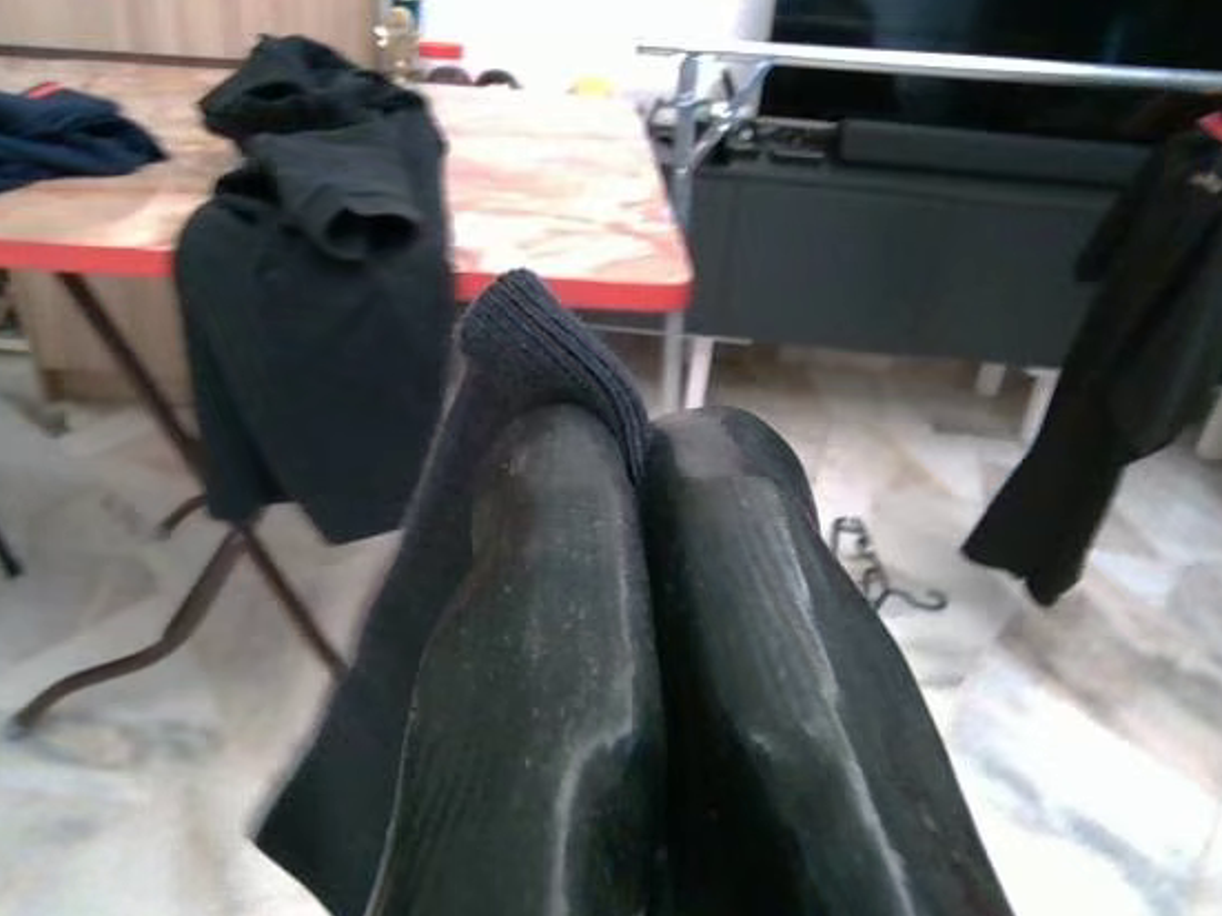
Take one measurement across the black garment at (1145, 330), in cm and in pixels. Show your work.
Real size ~ 65.3 cm
Edges: (1037, 599), (1219, 146)
Apparent size = sqrt((1219 - 1037)**2 + (599 - 146)**2) = 488 px
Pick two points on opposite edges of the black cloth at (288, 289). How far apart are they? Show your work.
Real size ~ 16.5 cm
Edges: (178, 289), (451, 289)
Apparent size = 451 - 178 = 273 px
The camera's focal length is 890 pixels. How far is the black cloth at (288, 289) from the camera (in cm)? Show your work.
Depth = focal length * real size / apparent size = 890 * 16.5 / 273 = 53.8 cm
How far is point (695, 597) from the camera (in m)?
0.066
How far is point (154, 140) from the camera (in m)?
0.765
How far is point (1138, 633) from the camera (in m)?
1.369
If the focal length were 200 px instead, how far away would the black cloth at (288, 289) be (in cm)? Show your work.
Depth = focal length * real size / apparent size = 200 * 16.5 / 273 = 12.1 cm
